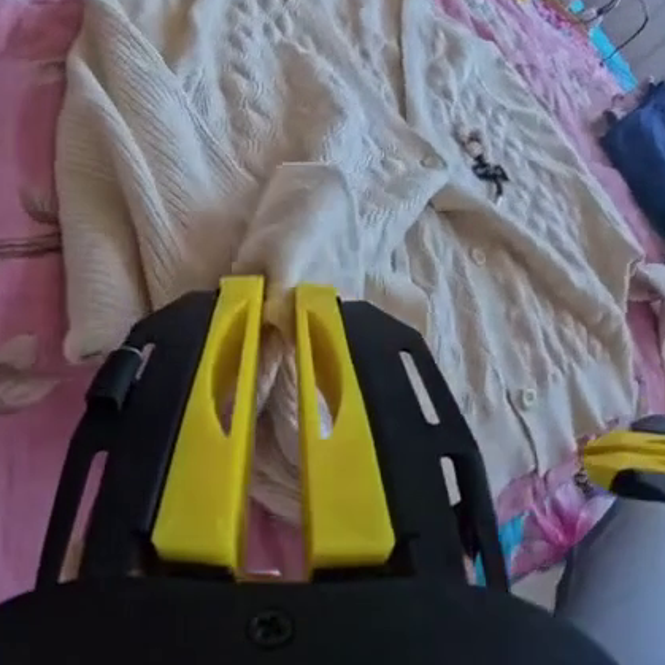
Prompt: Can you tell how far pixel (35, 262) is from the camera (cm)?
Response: 20.5

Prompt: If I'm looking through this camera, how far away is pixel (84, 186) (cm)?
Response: 21.4

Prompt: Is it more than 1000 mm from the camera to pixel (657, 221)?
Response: No

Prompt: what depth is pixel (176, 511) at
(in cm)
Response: 6.6

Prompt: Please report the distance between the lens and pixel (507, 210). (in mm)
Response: 431

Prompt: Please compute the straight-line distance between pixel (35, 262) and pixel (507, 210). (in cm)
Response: 41.8

